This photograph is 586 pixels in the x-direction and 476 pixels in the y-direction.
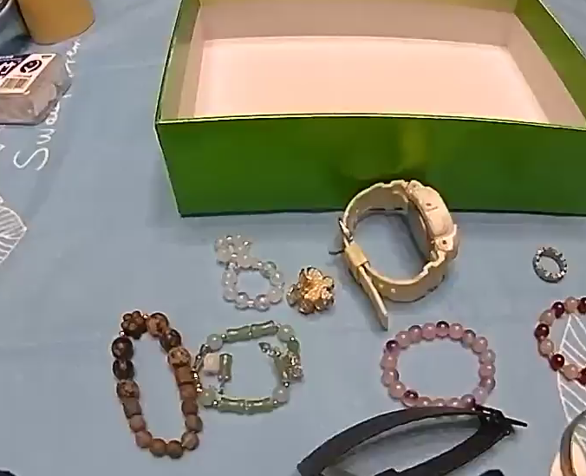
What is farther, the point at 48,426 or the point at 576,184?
the point at 576,184

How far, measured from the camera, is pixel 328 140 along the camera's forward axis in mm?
274

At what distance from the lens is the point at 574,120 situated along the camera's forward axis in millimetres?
341

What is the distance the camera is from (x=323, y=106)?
0.381 meters

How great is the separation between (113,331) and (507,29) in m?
0.409

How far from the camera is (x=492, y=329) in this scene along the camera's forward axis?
0.893 feet

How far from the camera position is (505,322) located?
0.901 feet

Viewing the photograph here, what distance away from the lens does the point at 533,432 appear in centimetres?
23.6

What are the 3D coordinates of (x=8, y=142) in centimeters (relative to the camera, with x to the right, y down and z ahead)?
(-21.8, -8.2, 37.0)

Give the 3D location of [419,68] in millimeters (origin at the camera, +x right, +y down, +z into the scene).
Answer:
(105, -141, 415)

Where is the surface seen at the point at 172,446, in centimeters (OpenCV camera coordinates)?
(-5.5, 9.6, 22.8)

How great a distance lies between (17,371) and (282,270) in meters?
0.157

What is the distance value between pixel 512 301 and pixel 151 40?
366 millimetres

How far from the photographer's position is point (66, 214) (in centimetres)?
32.2

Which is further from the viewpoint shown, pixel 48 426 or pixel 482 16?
pixel 482 16

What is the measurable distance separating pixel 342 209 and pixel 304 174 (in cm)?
3.9

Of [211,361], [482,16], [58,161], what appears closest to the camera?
[211,361]

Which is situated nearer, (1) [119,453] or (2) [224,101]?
(1) [119,453]

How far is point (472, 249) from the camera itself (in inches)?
12.01

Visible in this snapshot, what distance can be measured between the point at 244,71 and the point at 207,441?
28.7cm

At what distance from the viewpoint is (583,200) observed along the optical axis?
0.312 m

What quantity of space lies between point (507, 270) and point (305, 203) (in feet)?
0.412

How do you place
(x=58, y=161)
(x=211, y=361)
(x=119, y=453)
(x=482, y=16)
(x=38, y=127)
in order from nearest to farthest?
(x=119, y=453) < (x=211, y=361) < (x=58, y=161) < (x=38, y=127) < (x=482, y=16)
